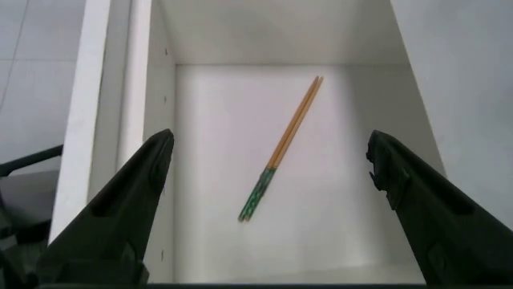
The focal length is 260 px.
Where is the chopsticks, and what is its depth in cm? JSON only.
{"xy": [285, 148], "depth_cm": 34.8}
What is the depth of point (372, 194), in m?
0.341
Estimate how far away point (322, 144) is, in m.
0.358
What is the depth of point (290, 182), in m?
0.339
